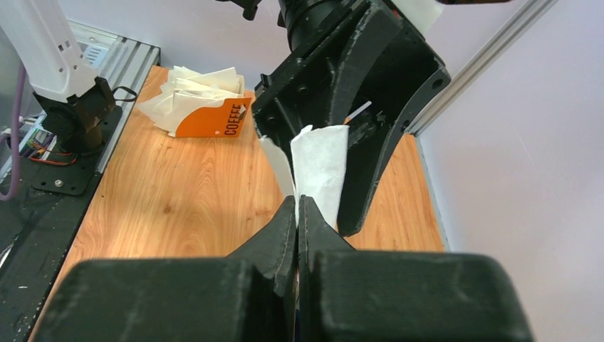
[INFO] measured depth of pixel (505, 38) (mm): 671
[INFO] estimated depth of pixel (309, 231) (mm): 98
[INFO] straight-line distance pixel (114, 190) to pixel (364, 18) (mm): 511
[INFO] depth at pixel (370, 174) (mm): 195
